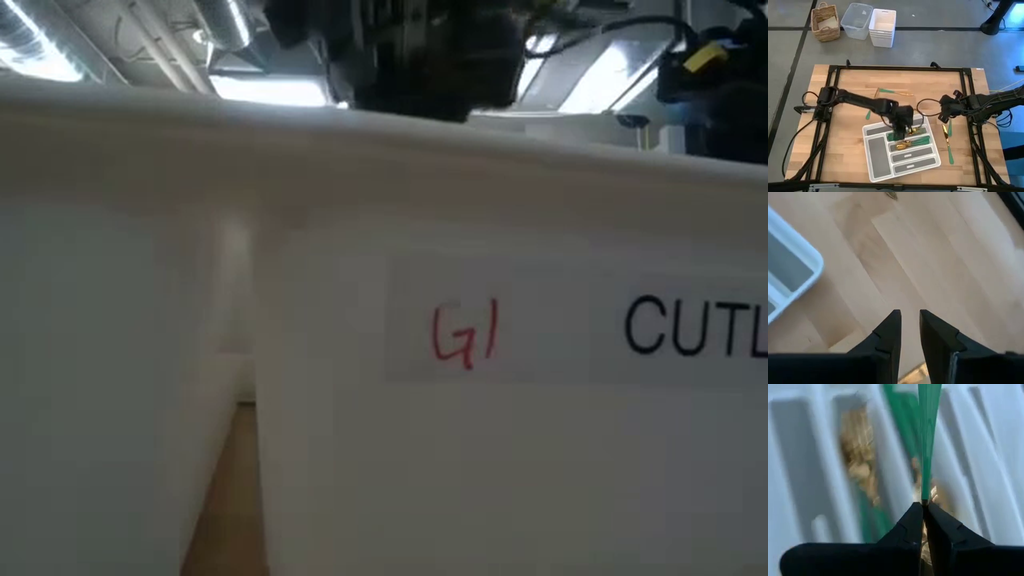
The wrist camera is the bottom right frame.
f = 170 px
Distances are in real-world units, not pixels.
- point (870, 434) to point (953, 440) dist: 4.3 inches
- point (891, 524) distance from lens: 7.1 inches
- point (870, 434) z-depth: 7.4 inches
- spatial distance point (849, 500) to point (829, 434): 2.7 inches
- point (989, 514) or point (768, 550) in front: Point (768, 550)
- camera depth of point (849, 500): 6.8 inches
- point (829, 434) distance from viewpoint: 6.8 inches
